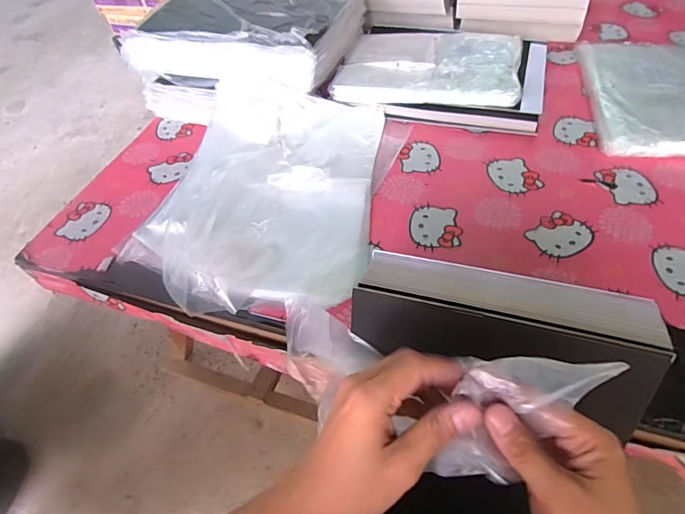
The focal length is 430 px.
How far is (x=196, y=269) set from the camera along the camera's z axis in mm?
547

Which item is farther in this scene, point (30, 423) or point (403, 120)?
point (30, 423)

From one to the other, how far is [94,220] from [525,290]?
65.7 centimetres

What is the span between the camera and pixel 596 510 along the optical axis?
9.18 inches

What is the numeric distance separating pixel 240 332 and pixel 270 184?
0.233m

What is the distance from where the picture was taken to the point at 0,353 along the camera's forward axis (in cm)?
170.5

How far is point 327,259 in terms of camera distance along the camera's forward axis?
0.601m

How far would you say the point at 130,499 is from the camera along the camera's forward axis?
133.9 cm

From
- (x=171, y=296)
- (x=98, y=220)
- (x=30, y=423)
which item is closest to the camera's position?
(x=171, y=296)

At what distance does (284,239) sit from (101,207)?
0.340 metres

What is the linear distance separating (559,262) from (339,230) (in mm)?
306

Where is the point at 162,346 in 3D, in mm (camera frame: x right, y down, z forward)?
(-657, 323, 1608)

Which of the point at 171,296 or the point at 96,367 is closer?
the point at 171,296

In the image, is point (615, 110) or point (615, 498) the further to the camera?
point (615, 110)

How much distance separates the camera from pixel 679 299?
515mm

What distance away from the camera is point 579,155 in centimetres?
68.8

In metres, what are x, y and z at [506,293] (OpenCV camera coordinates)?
(0.149, 0.032, 0.386)

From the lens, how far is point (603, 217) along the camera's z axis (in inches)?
23.74

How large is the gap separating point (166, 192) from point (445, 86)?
0.520 meters

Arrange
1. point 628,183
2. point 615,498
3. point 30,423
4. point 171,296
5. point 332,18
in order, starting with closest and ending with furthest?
point 615,498 < point 171,296 < point 628,183 < point 332,18 < point 30,423

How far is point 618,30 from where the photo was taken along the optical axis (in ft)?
3.028

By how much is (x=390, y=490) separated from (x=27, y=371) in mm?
1735

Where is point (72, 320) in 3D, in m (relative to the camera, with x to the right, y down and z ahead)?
(-1.059, 0.244, 1.733)
